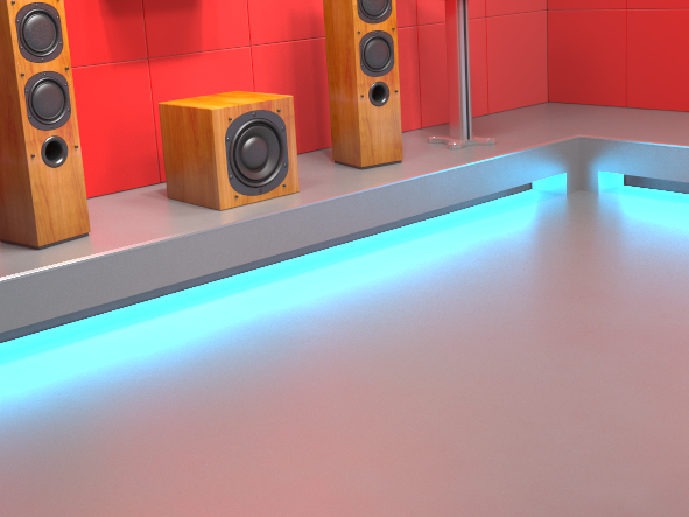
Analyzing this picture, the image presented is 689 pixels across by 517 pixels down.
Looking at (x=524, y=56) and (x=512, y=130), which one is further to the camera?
(x=524, y=56)

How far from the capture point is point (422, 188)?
4.01m

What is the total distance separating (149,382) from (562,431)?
1.11 meters

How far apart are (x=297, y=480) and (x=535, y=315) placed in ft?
3.83

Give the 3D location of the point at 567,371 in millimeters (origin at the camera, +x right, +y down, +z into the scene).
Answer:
(578, 293, 2717)

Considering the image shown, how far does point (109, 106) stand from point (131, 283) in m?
1.00

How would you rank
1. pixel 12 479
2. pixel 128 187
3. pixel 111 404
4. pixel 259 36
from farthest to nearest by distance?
pixel 259 36
pixel 128 187
pixel 111 404
pixel 12 479

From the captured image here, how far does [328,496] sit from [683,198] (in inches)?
111

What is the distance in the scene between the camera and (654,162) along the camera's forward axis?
4.37 metres

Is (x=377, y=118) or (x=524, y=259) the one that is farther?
(x=377, y=118)

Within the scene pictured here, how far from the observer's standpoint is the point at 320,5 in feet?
14.8

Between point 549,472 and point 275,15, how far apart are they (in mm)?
2723

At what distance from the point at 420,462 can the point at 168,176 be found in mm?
1899

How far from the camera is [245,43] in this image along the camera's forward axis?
169 inches

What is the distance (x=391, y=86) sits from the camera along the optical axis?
4153mm

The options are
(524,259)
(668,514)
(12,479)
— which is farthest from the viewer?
(524,259)

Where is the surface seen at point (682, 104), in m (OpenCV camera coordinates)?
(1.67, -0.76, 5.10)

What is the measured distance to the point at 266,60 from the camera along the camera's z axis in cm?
438

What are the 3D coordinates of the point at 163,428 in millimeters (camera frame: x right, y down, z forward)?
(-437, 411, 2515)

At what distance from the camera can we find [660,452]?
89.3 inches

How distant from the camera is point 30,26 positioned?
308cm

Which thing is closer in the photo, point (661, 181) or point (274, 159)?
point (274, 159)

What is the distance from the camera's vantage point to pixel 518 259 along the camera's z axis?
3.71 meters
